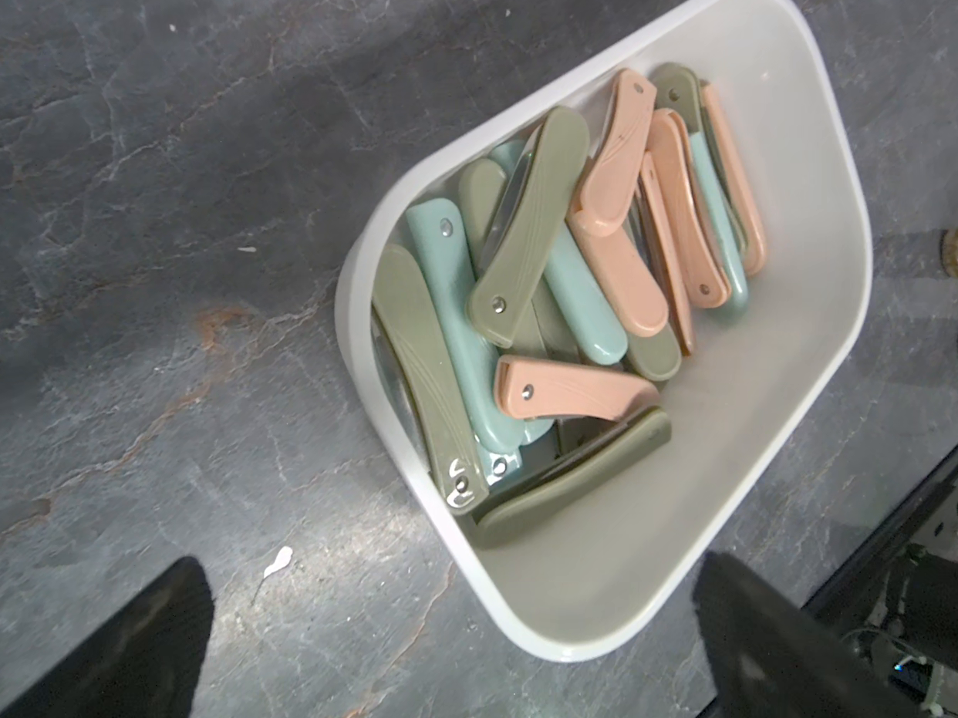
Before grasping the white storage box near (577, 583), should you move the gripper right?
yes
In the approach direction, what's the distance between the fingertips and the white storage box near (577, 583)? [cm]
6
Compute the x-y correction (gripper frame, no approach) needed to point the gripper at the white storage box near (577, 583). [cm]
5 right, 9 down
